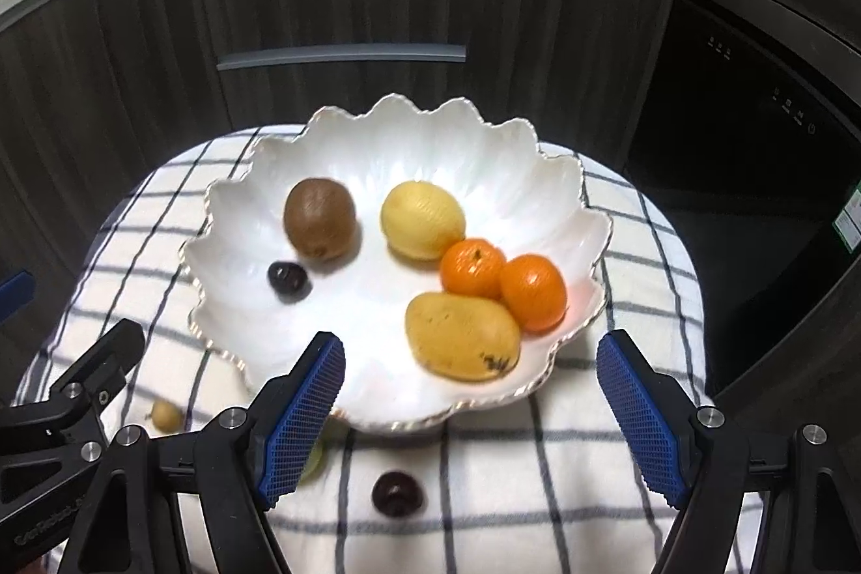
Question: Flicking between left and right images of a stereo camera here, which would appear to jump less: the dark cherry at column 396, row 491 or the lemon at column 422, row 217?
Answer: the lemon

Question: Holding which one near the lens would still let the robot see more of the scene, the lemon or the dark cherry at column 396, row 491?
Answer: the dark cherry

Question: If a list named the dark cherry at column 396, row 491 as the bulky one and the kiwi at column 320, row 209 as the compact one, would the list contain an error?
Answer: yes

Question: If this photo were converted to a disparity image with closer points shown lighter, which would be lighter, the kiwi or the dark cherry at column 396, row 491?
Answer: the dark cherry

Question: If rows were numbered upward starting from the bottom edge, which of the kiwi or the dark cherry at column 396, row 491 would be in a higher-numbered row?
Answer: the kiwi

